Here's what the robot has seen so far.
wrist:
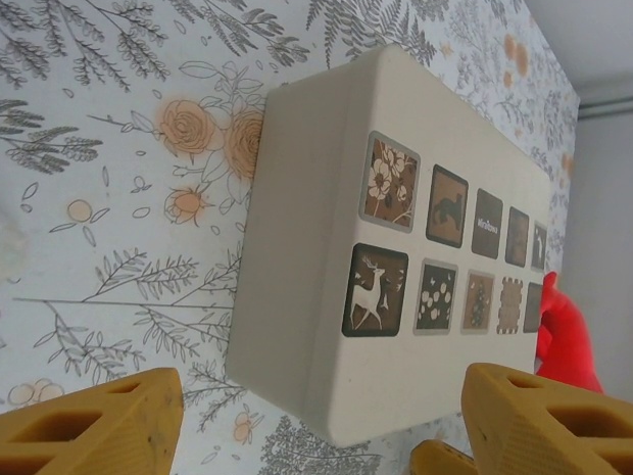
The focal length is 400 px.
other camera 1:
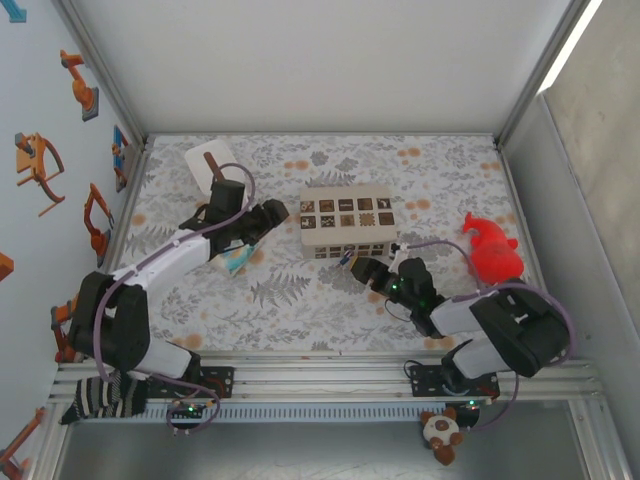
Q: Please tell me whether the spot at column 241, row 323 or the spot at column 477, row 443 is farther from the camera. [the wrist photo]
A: spot at column 241, row 323
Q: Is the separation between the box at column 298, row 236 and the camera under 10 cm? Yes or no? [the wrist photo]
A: no
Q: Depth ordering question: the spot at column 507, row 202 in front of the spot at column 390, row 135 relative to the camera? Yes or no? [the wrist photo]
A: no
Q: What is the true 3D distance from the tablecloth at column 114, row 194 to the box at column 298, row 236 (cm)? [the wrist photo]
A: 8.5
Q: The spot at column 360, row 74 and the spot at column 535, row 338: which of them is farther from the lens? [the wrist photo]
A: spot at column 535, row 338
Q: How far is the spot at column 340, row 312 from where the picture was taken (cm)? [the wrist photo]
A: 16.4
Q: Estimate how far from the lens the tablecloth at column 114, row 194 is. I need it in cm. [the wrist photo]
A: 18.0
